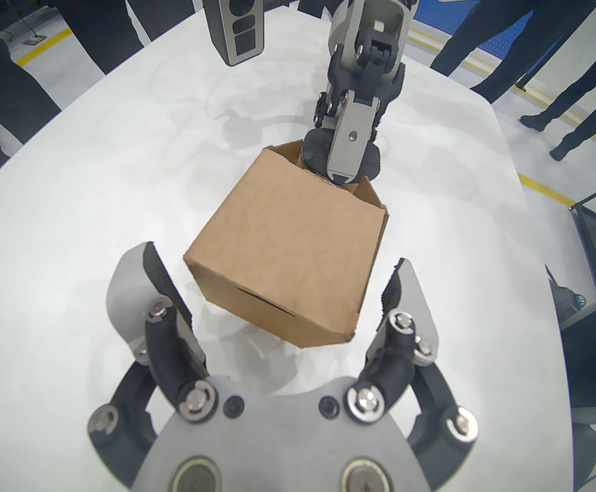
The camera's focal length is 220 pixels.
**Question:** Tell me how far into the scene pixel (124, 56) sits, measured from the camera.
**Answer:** 20.7 in

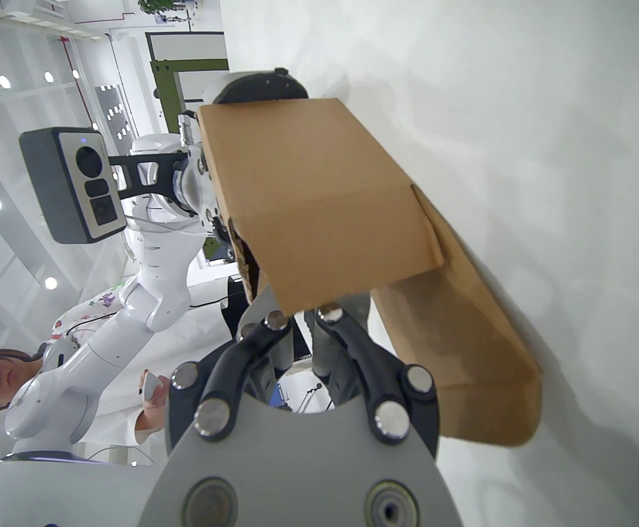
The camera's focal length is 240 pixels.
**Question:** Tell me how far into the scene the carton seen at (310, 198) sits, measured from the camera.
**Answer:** 3.8 in

